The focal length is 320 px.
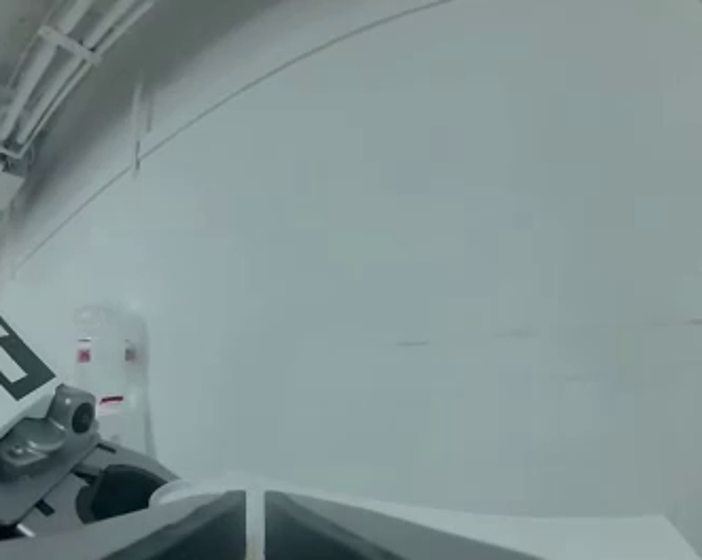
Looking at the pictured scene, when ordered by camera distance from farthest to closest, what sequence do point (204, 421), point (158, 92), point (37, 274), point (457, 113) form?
point (37, 274) → point (158, 92) → point (204, 421) → point (457, 113)

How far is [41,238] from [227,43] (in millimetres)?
2044

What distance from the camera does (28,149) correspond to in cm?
178.4

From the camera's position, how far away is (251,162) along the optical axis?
111.4 cm

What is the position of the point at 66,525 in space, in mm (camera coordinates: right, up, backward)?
(-112, -101, -73)

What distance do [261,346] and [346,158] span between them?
644 mm

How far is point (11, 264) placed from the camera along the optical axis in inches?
80.16

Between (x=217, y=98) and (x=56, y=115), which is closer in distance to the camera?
(x=217, y=98)

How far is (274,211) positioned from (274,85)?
52.6 cm

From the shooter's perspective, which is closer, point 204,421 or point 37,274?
point 204,421

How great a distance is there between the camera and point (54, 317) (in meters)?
1.54

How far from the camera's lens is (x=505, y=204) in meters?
0.81

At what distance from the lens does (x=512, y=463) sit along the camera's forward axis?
0.69m

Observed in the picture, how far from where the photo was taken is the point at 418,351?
821 mm

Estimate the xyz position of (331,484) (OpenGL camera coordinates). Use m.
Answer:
(-0.028, -0.585, -0.818)

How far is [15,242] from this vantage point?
203.9 cm

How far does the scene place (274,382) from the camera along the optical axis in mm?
936

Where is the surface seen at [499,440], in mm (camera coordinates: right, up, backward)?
(374, -363, -716)

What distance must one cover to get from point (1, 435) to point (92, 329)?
1.32 meters

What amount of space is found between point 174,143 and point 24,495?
62.44 inches

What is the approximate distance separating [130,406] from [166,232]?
0.79 metres

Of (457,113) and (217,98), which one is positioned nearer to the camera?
(457,113)

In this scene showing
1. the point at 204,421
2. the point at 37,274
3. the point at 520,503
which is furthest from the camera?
the point at 37,274
